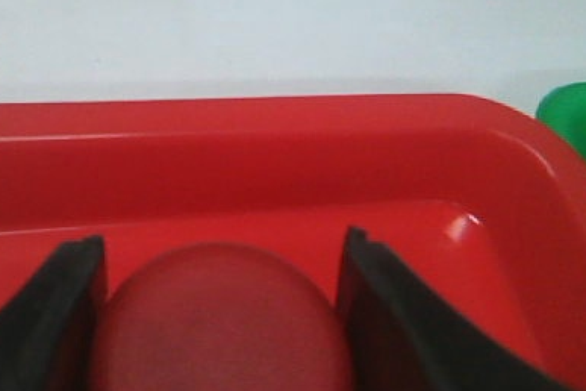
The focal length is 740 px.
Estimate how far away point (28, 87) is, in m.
0.243
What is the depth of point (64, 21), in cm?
26.4
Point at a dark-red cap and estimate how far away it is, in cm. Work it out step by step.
Pixel: (221, 385)
Edges: (91, 381), (350, 381)
Span in pixels = 350 - 91 = 259 px
Physical span ≈ 3.3 cm
Depth = focal length · physical span / span in pixels = 740 · 3.3 / 259 = 9.4 cm
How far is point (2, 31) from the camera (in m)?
0.256
